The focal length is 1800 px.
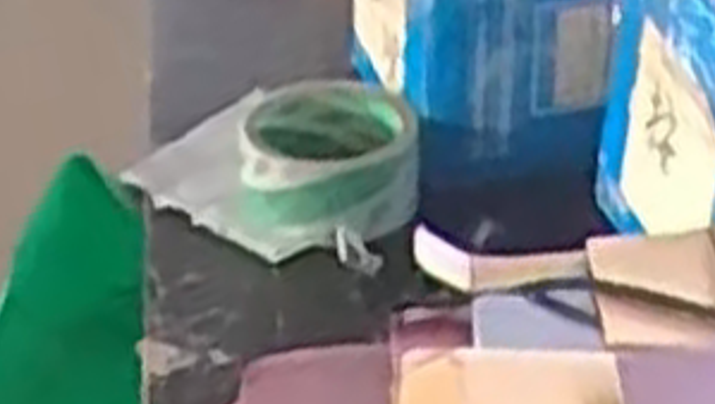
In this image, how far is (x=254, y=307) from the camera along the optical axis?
823mm

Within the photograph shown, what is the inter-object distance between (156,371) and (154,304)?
3.7cm

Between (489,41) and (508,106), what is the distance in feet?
0.125

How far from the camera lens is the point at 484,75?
862 mm

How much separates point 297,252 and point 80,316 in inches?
5.87

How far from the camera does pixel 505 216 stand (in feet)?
2.908

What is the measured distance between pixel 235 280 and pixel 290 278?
1.08 inches

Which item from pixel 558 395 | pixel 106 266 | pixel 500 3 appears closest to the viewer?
pixel 558 395

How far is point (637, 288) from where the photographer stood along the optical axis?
0.628 m

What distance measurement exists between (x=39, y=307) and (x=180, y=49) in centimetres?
19.2

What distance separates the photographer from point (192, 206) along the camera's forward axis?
2.875ft

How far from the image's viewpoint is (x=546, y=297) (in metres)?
0.636

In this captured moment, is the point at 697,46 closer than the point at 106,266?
Yes

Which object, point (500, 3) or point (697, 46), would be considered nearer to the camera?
point (697, 46)

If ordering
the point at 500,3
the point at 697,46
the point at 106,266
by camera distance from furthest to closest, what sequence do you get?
1. the point at 106,266
2. the point at 500,3
3. the point at 697,46

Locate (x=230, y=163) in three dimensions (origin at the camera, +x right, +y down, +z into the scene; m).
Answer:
(-0.062, -0.019, 0.880)

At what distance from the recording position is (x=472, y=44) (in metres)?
0.849

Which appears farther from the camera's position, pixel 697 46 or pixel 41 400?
pixel 41 400

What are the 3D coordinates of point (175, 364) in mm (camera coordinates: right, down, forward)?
(-81, 72, 799)

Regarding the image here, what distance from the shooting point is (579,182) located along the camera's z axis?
89.6cm

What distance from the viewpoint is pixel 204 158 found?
87.7cm

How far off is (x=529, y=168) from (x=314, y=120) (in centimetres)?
10.9

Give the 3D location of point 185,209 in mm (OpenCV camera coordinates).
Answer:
(-84, 4, 873)
